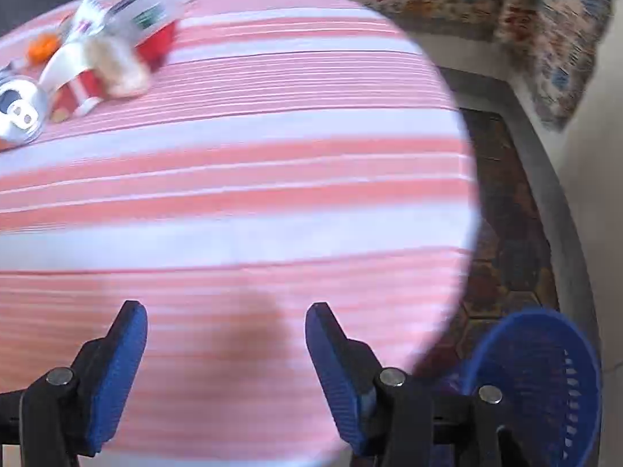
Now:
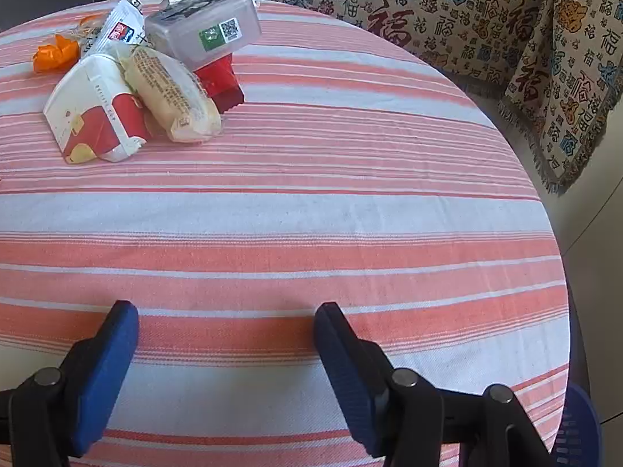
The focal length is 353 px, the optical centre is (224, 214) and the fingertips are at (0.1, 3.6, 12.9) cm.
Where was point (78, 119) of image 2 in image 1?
[55, 94]
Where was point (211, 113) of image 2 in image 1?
[143, 73]
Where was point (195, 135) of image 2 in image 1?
[131, 94]
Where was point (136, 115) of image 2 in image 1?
[94, 84]
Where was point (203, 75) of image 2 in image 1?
[141, 48]
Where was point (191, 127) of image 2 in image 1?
[127, 89]
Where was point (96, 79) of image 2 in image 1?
[66, 65]
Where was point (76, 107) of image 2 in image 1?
[54, 86]
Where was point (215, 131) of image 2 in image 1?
[146, 85]
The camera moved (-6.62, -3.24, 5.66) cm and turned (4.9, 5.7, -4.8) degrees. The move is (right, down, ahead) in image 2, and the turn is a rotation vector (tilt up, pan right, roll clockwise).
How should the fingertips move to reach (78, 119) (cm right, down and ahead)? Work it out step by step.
In image 1: (55, 94)
Lens distortion: too large to triangulate
Depth ≈ 17.6 cm
Right of the camera ≈ -8.0 cm
Down from the camera ≈ -5.2 cm
Offset = (right, down, depth) - fingertips = (-8.0, -5.2, 17.6) - (0.1, 3.6, 12.9) = (-8.1, -8.8, 4.7) cm
Is that point where the fingertips would close? no
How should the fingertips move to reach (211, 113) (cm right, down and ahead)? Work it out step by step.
In image 1: (143, 73)
Lens distortion: too large to triangulate
Depth ≈ 17.3 cm
Right of the camera ≈ -0.7 cm
Down from the camera ≈ -5.1 cm
Offset = (right, down, depth) - fingertips = (-0.7, -5.1, 17.3) - (0.1, 3.6, 12.9) = (-0.8, -8.7, 4.4) cm
Is that point where the fingertips would close? no
